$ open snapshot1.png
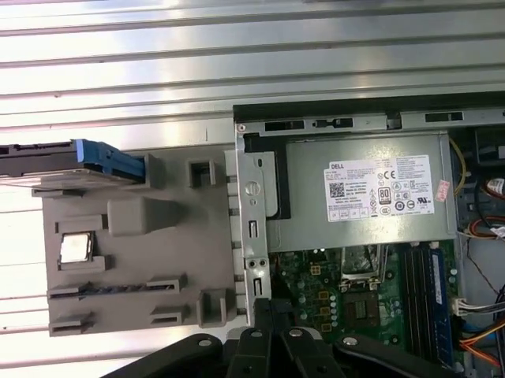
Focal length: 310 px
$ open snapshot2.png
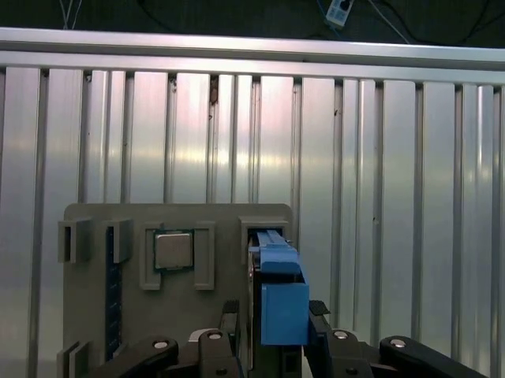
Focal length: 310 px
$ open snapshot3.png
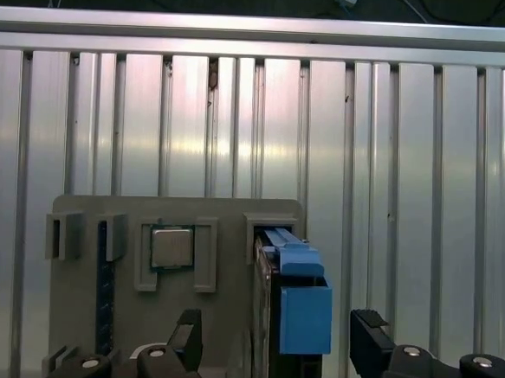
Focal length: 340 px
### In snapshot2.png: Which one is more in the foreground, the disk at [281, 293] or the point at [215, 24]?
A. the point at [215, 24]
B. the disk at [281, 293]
B. the disk at [281, 293]

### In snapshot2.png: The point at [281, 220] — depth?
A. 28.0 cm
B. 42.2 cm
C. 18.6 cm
A. 28.0 cm

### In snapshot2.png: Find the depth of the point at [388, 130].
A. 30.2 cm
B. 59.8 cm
A. 30.2 cm

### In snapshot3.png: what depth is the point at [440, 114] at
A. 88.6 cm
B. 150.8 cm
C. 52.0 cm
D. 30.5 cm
D. 30.5 cm

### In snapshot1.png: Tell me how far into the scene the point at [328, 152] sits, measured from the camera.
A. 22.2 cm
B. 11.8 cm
A. 22.2 cm

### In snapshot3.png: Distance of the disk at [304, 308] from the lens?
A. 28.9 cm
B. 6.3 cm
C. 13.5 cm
C. 13.5 cm

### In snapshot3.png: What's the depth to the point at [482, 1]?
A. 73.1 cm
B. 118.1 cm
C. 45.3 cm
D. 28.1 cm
B. 118.1 cm

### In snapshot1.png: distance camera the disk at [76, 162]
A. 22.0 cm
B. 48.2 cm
A. 22.0 cm

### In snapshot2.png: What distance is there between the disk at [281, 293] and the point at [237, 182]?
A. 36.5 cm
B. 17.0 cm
B. 17.0 cm

